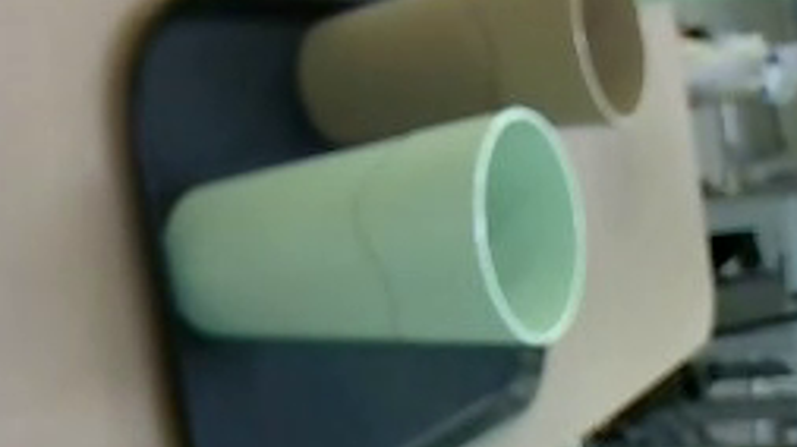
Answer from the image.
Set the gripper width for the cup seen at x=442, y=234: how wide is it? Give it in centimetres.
Something like 7.2 cm.

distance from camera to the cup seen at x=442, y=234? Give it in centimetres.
38.9 cm or so.

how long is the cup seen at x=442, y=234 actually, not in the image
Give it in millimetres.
About 170 mm, I think.

